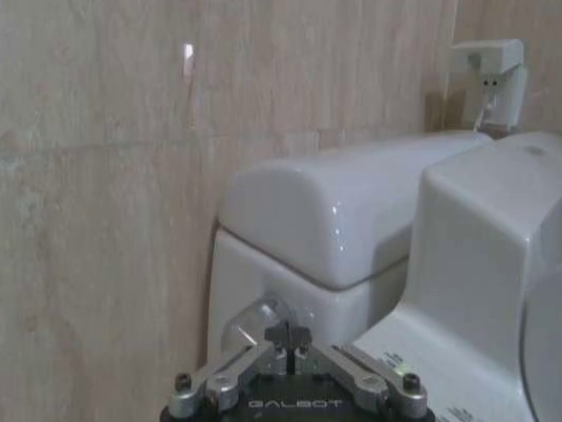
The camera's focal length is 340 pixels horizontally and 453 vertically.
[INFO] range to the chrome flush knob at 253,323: 25 cm
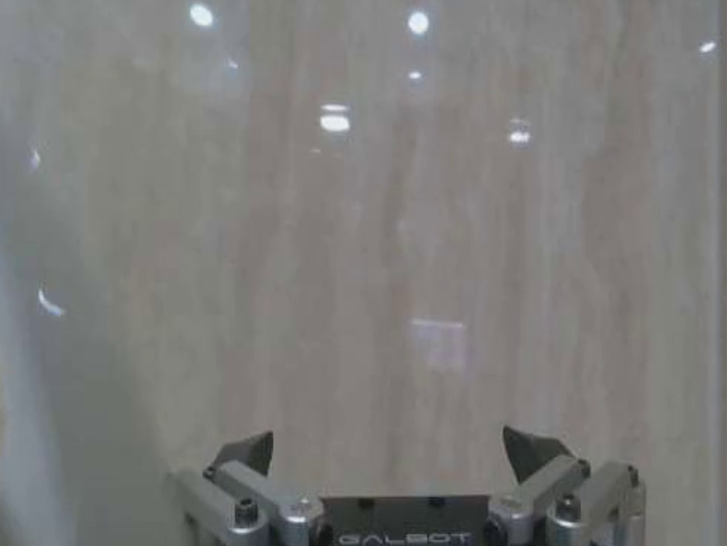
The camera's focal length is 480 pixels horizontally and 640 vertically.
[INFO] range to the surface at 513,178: 46 cm
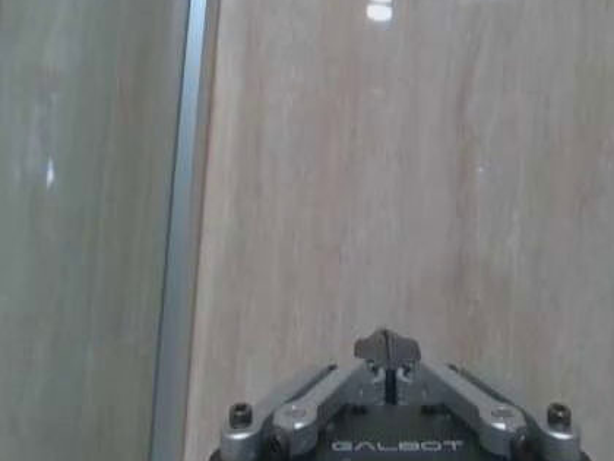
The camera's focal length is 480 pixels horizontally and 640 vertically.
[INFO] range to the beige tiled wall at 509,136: 62 cm
